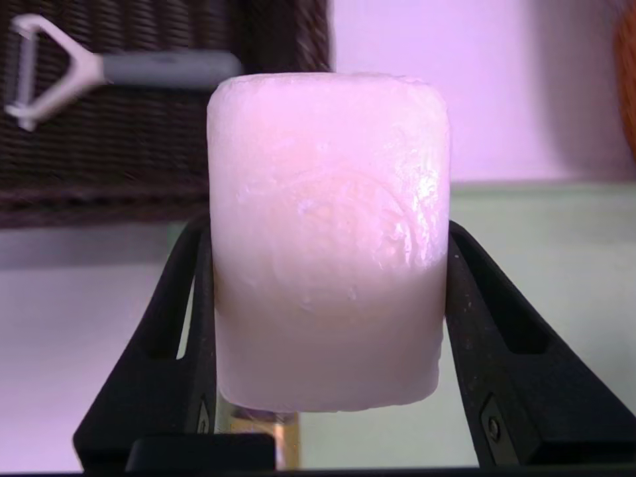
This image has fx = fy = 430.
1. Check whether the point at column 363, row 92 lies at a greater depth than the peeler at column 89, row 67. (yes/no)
No.
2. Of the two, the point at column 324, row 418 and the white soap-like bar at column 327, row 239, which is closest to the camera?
The white soap-like bar at column 327, row 239.
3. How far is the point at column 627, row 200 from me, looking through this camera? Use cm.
31 cm.
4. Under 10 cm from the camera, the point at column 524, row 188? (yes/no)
No.
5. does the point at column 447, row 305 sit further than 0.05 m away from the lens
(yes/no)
Yes.
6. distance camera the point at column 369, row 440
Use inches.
11 in.
